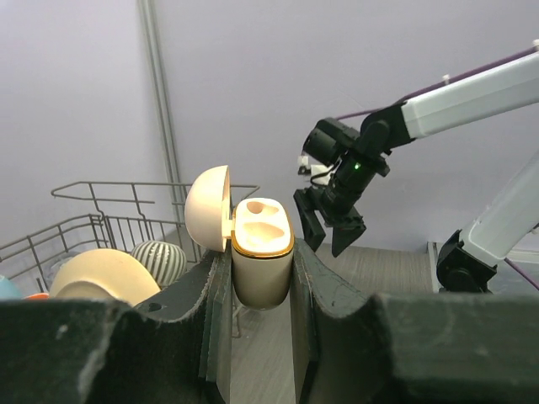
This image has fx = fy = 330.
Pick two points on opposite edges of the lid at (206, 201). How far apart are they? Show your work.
True size ≈ 2.9 cm
Edge pixels: (205, 171), (209, 248)
Size in the image = sqrt((209 - 205)^2 + (248 - 171)^2) = 77 px
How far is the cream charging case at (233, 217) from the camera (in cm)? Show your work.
True size ≈ 5.3 cm
Edge pixels: (200, 174), (288, 288)
Size in the image = sqrt((288 - 200)^2 + (288 - 174)^2) = 144 px
Depth = focal length * true size / size in the image = 330 * 5.3 / 144 = 12.1 cm
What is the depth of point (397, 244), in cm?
84.6
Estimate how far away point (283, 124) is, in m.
0.850
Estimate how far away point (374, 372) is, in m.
0.040
